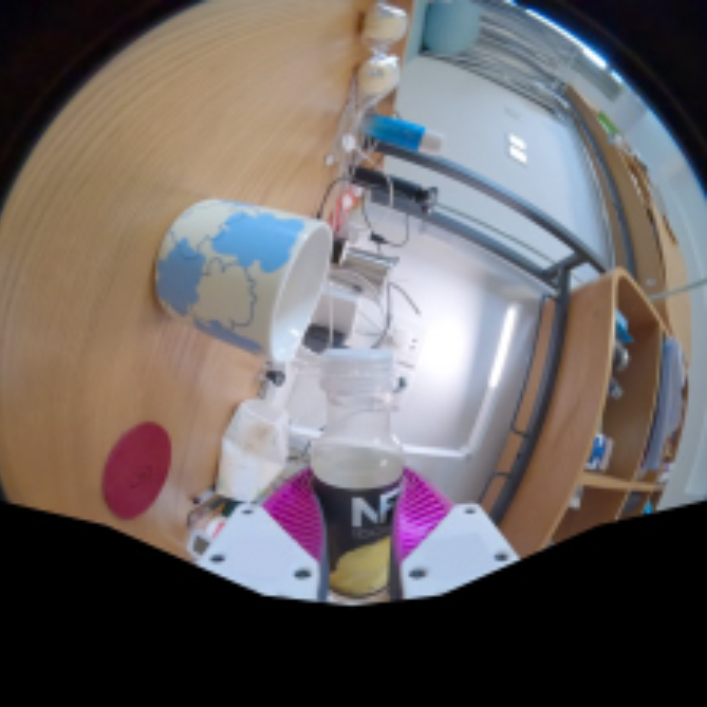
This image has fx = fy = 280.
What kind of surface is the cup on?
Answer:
It is on a light brown wooden surface.
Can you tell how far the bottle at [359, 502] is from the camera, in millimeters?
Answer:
104 mm
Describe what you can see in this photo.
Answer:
A gripper with white and magenta fingers holds a clear bottle with a black label over a light wooden surface. A white cup with blue patches and a dark red disc are on the surface. Cables, assorted small items and wooden shelves are visible in the background.
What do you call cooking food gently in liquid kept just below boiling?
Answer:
Simmering
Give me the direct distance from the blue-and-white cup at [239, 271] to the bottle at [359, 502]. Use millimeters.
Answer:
110 mm
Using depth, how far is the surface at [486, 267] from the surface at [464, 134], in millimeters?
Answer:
522 mm
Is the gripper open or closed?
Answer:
Closed around a bottle
